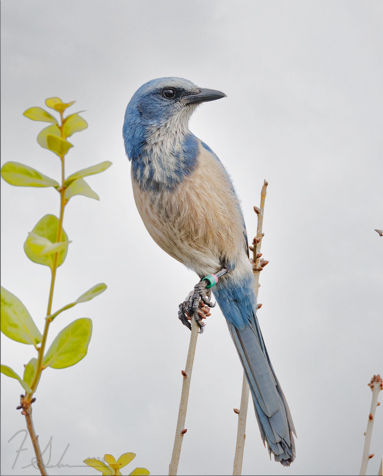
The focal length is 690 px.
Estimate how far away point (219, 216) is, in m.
0.416
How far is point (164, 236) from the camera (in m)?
0.413
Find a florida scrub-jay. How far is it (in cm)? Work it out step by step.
Position in the image: (202, 229)
Edges: (145, 83), (290, 460)
Apparent size = sqrt((290 - 145)^2 + (460 - 83)^2) = 404 px
Actual size: about 24.5 cm
Distance = focal length * actual size / apparent size = 690 * 24.5 / 404 = 41.8 cm
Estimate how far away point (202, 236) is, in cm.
40.9
